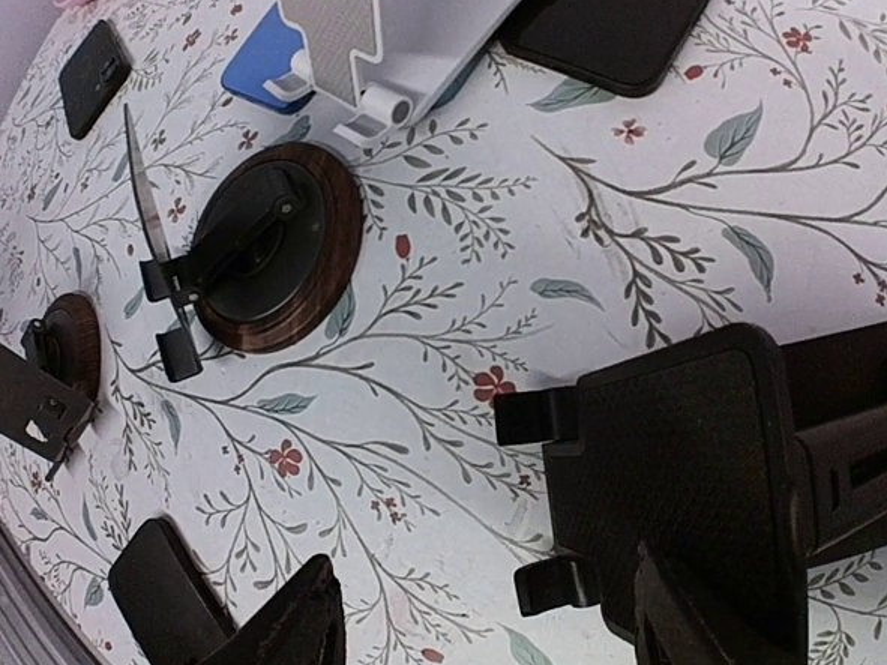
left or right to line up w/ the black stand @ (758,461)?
Right.
